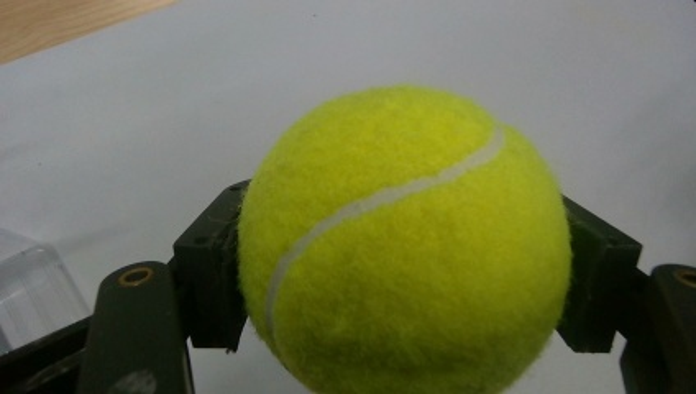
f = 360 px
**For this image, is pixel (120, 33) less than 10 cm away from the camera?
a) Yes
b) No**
b

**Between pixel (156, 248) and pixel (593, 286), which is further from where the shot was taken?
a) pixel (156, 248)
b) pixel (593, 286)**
a

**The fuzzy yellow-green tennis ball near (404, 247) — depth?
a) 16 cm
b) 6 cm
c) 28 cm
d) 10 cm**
b

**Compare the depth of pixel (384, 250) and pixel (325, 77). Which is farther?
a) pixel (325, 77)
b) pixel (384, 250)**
a

